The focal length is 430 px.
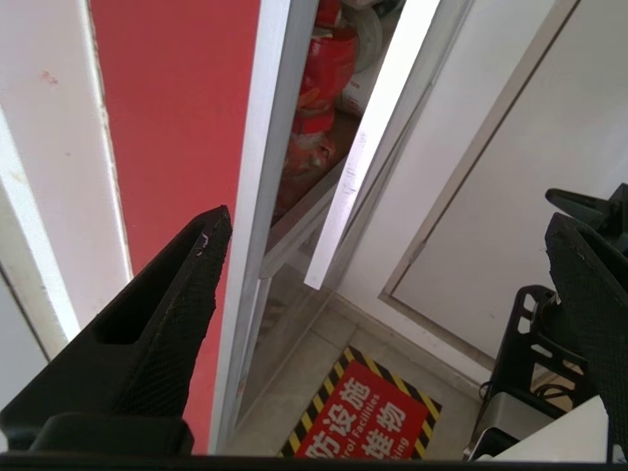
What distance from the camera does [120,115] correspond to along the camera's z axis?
43.5cm

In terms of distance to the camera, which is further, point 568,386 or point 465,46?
point 465,46

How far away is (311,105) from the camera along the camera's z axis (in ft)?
1.83

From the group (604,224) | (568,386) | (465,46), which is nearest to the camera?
(604,224)

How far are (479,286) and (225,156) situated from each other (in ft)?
3.39

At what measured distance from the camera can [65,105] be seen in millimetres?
413

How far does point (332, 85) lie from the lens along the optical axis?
556 millimetres

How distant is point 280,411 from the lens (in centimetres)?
136.3

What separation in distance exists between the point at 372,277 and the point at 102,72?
1.10 m

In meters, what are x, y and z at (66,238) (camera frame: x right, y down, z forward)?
(-0.272, 0.003, 0.494)

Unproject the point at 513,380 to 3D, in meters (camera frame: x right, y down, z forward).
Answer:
(0.265, 0.192, 0.539)

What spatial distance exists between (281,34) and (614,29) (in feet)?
2.50

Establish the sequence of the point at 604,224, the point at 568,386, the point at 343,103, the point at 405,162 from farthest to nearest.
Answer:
the point at 405,162, the point at 343,103, the point at 568,386, the point at 604,224

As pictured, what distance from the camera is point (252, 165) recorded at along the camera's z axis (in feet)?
1.26

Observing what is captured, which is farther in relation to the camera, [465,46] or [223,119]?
[465,46]

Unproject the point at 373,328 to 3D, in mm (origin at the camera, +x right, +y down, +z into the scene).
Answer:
(223, 338, 1551)

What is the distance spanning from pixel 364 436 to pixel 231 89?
1.31m

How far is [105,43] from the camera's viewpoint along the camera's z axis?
388mm

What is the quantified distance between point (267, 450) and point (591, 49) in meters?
1.31

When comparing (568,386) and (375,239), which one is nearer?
(568,386)

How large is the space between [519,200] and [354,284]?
634mm

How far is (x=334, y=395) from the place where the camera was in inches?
56.64

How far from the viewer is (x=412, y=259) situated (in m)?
1.28
